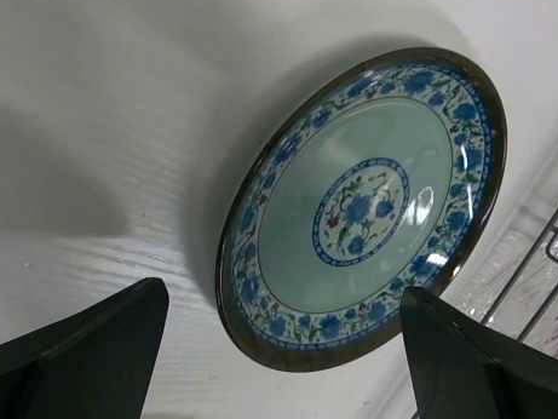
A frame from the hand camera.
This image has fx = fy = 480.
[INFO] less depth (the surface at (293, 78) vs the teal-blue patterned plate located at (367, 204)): surface at (293, 78)
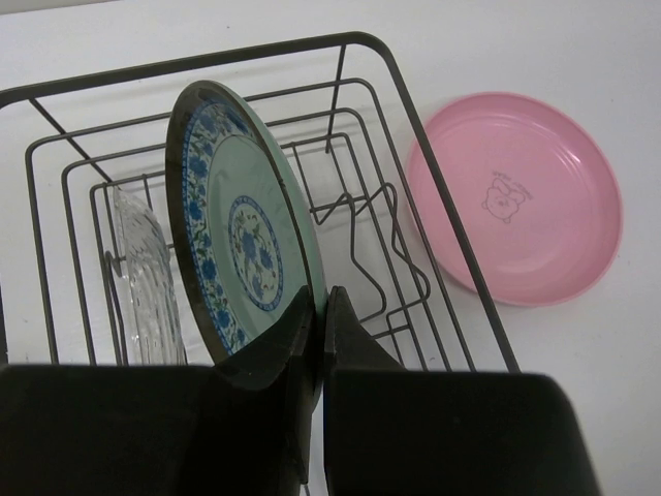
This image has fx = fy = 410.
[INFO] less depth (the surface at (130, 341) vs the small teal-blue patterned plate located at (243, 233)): small teal-blue patterned plate located at (243, 233)
